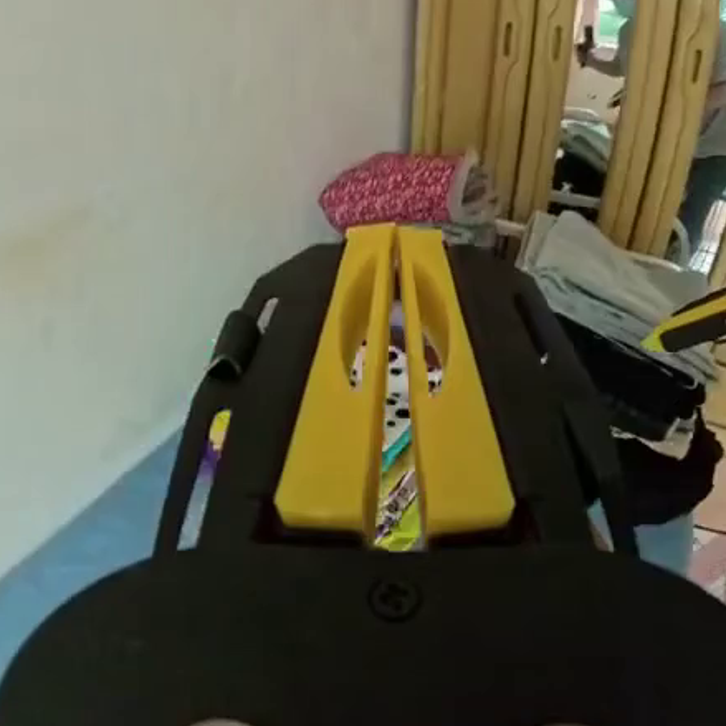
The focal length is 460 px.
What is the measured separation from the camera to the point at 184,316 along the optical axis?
783mm

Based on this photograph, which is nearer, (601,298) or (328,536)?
(328,536)

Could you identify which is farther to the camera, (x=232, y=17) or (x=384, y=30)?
(x=384, y=30)

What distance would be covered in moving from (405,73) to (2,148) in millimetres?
983

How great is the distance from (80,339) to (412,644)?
71.1cm

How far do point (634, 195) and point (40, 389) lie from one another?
4.307 feet

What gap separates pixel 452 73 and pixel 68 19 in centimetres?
86.4

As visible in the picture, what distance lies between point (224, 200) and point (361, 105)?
0.443m

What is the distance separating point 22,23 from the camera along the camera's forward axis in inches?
14.00

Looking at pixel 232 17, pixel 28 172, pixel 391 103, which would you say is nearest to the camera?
pixel 28 172

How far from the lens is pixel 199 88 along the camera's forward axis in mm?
611

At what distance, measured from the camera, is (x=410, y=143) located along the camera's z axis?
43.43 inches

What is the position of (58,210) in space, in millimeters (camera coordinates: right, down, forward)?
(-406, -176, 518)

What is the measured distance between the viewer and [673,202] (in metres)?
0.964

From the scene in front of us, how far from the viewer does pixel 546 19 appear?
2.543 ft

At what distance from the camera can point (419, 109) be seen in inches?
40.89

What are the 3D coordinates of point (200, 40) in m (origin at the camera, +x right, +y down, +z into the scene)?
(-0.261, -0.473, 0.569)

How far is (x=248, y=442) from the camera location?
0.077m

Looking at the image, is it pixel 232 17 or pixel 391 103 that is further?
pixel 391 103

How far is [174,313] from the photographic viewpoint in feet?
2.488

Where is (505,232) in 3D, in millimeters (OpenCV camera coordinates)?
(338, -301, 1036)

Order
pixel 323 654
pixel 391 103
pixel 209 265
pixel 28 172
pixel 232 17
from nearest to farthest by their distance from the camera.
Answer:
pixel 323 654 < pixel 28 172 < pixel 232 17 < pixel 209 265 < pixel 391 103

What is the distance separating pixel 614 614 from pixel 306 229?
98.5 centimetres
